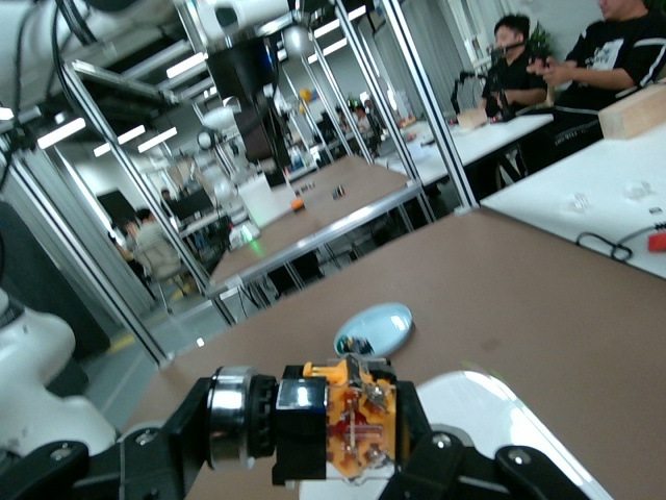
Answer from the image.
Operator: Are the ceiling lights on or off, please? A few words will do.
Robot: They are switched on.
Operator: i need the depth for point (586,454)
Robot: About 460 mm.
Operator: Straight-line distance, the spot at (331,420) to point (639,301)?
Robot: About 687 mm.
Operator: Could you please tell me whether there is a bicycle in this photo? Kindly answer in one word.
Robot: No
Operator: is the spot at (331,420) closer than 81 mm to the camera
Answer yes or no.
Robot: No.
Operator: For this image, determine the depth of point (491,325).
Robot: About 744 mm.
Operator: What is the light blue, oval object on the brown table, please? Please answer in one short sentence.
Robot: It is a small, shallow dish.
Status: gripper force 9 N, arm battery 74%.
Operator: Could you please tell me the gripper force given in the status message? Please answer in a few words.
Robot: 9 N
